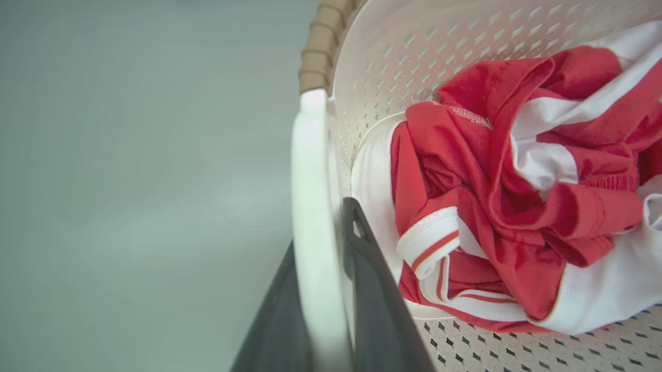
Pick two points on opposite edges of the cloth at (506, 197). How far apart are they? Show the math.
Physical size ≈ 17.1 cm
Edge pixels: (506, 61), (506, 330)
Apparent size = 330 - 61 = 269 px
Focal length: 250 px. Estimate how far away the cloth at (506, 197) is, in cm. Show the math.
Depth = focal length × physical size / apparent size = 250 × 17.1 / 269 = 15.9 cm
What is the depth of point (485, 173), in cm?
15.1
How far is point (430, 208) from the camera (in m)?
0.137
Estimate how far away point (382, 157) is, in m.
0.166
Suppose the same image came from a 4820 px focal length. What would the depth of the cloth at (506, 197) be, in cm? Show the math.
Depth = focal length × physical size / apparent size = 4820 × 17.1 / 269 = 306.4 cm
